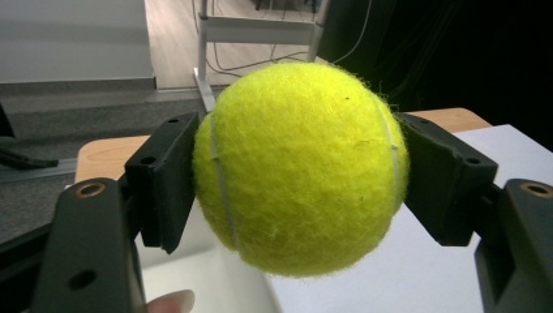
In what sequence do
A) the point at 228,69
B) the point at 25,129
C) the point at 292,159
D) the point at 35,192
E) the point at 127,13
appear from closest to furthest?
the point at 292,159, the point at 35,192, the point at 25,129, the point at 127,13, the point at 228,69

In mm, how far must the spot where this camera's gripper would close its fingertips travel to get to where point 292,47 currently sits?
2815

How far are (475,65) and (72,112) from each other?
6.586 feet

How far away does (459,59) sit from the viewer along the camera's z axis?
1403 mm

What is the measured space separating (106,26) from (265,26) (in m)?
0.87

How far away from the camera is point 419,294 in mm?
279

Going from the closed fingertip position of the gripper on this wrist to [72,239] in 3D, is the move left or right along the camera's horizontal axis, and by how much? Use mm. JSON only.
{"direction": "left", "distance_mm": 47}

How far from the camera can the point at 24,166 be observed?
110.5 cm

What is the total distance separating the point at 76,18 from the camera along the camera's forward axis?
1372mm

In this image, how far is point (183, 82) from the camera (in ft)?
6.10

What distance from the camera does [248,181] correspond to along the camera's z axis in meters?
0.08

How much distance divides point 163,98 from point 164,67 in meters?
0.42

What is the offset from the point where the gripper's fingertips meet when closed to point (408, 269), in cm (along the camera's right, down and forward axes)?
(13.6, 12.4, 19.0)

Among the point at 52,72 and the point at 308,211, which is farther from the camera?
the point at 52,72

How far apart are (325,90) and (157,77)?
2.00m

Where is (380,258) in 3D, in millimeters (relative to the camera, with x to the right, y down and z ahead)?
(111, 109, 302)

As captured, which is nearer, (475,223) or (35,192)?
(475,223)

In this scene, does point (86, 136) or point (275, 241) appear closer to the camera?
point (275, 241)

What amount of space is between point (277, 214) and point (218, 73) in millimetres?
2104

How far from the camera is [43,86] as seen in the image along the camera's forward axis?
4.905 ft

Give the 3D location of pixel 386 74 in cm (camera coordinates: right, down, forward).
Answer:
(71.3, -52.8, 182.4)

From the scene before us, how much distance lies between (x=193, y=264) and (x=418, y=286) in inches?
8.86

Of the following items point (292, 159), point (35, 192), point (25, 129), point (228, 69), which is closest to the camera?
point (292, 159)

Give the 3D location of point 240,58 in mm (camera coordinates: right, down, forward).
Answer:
(-293, -809, 2318)

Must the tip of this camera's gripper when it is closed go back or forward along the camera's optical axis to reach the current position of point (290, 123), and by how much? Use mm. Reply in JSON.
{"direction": "back", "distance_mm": 31}

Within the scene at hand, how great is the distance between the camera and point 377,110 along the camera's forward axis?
0.09m

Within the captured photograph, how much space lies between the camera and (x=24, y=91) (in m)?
1.46
